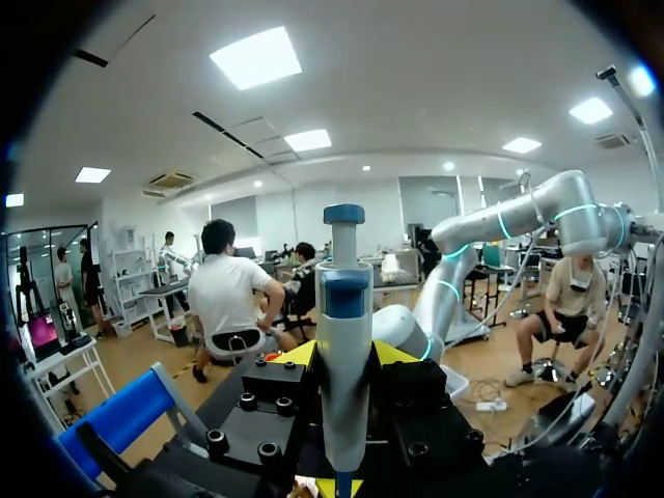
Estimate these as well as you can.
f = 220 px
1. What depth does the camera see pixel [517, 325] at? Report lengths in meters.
2.010
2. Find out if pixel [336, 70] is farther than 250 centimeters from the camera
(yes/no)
No.
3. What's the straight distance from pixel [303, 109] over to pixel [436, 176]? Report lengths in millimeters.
4199
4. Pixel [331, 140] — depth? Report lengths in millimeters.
3020
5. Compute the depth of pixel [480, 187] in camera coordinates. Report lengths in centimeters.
496.6
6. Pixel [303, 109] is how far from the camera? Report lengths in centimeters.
201.3
